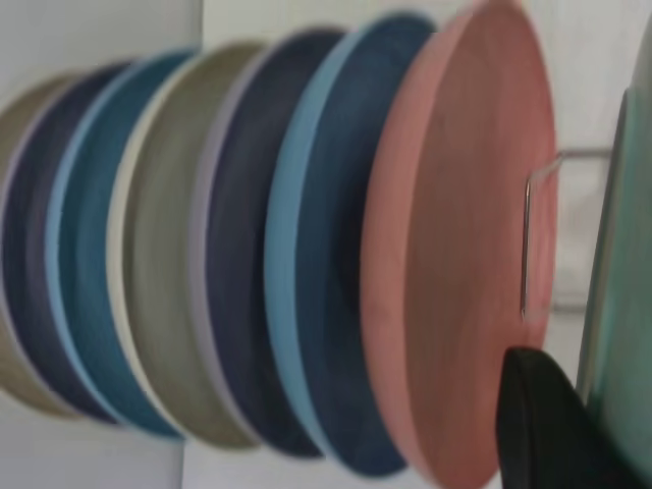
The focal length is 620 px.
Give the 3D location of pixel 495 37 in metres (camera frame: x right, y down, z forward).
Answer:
(0.069, -0.091, 0.266)

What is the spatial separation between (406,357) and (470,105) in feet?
0.429

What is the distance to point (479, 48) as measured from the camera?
26.2 cm

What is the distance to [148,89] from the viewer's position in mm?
284

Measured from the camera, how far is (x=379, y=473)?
0.262m

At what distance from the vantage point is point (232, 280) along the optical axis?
0.237 meters

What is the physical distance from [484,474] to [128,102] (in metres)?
0.228

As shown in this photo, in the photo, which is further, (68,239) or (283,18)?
(283,18)

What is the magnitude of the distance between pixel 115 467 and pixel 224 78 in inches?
13.55

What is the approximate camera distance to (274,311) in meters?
0.210

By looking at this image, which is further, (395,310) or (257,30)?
(257,30)

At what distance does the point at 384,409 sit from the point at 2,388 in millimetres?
218

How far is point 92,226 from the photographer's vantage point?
0.275 m

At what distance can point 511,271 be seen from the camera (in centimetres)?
33.1

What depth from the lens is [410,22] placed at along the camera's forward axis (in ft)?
0.861

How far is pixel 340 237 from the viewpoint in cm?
23.7

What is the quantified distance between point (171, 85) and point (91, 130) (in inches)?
1.64

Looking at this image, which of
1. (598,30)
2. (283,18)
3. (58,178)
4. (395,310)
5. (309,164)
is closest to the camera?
(395,310)

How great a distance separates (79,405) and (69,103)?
14.8cm

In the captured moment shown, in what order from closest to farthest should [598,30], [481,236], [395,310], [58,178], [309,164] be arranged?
1. [395,310]
2. [309,164]
3. [58,178]
4. [481,236]
5. [598,30]

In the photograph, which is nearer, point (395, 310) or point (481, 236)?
point (395, 310)

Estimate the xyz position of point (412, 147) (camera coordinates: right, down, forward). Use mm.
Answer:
(25, -33, 195)

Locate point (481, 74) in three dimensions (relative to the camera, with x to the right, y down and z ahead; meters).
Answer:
(0.065, -0.077, 0.273)
